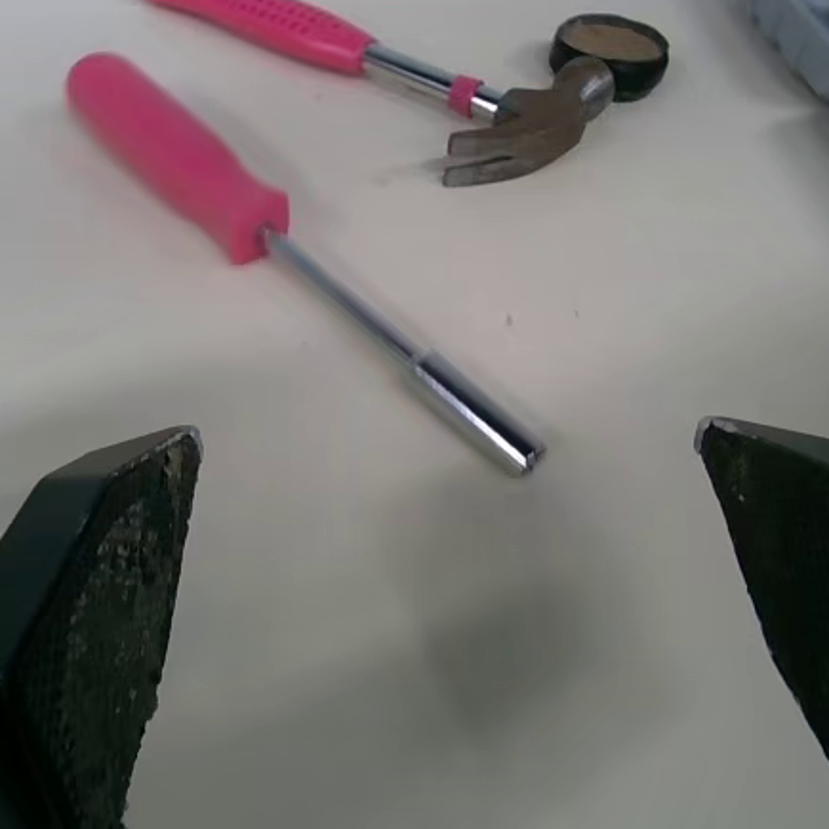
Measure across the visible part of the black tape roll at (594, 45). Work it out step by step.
Actual size ≈ 3.8 cm
Endpoints: (559, 27), (660, 78)
Apparent size = √((660 − 559)² + (78 − 27)²) = 113 px
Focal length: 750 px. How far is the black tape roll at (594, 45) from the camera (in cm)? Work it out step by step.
Distance from the camera = focal length × actual size / apparent size = 750 × 3.8 / 113 = 25.2 cm
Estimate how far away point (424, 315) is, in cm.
16.6
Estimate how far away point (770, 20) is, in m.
0.271
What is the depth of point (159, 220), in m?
0.176
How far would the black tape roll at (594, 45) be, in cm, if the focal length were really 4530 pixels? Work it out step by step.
Distance from the camera = focal length × actual size / apparent size = 4530 × 3.8 / 113 = 152.3 cm
